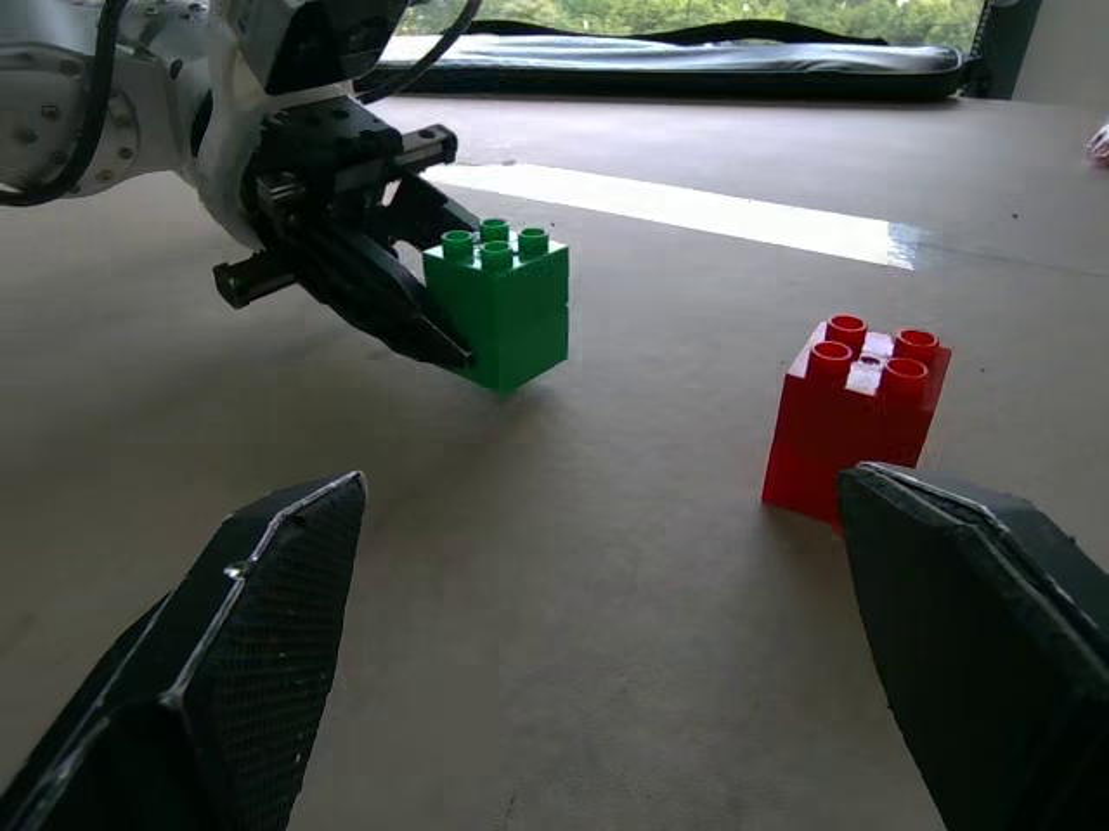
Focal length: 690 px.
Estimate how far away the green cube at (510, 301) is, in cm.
21.5
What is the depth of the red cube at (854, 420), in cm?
14.9
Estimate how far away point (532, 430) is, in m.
0.204
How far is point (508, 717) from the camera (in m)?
0.129
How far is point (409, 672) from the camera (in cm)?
13.8
